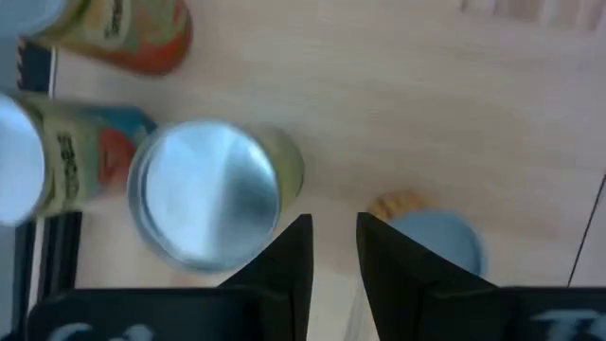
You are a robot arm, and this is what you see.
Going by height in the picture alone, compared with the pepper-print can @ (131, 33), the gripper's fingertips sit lower.
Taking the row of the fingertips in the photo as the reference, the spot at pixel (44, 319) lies below it.
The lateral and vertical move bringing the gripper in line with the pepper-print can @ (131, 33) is 10.6 centimetres left and 7.1 centimetres up.
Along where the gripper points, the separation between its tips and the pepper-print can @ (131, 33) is 8.5 centimetres.
